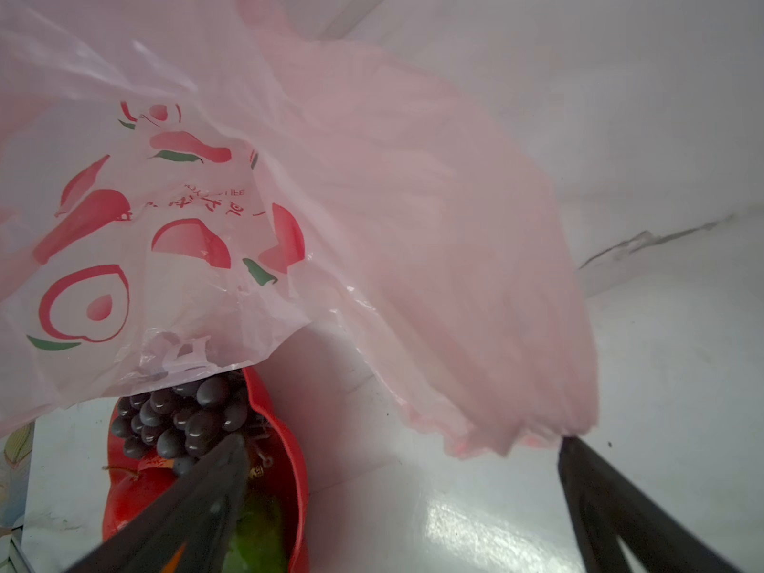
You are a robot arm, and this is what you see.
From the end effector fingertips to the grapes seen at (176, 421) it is 19.1 cm.
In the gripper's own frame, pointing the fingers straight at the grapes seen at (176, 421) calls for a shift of 14.8 cm to the left and 8.6 cm down.
